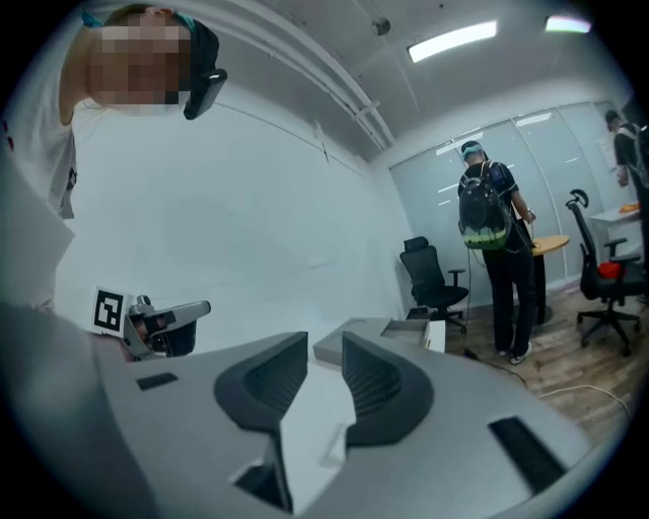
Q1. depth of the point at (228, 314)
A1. 0.487 meters

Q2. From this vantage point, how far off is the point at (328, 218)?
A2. 1.062 meters

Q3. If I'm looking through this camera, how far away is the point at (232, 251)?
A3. 0.554 meters

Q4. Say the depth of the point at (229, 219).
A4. 0.569 meters

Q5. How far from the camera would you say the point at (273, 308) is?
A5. 0.623 meters

